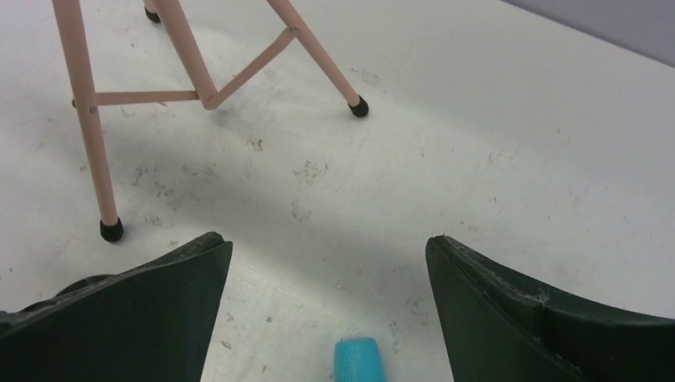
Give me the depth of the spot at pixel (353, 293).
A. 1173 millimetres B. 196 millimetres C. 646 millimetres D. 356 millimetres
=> D.
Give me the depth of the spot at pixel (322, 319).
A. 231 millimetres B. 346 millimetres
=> B.
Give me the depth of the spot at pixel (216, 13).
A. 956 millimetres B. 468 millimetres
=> B.
